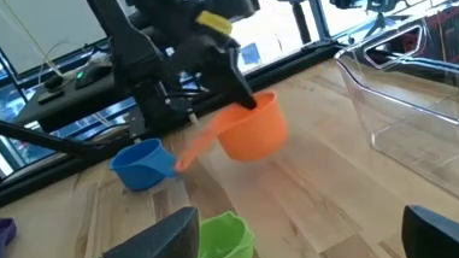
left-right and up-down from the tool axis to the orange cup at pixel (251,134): Left: 3 cm, down: 8 cm
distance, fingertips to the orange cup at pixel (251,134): 34 cm
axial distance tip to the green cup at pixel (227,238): 21 cm
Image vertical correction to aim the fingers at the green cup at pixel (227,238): Down
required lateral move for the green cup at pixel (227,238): Left
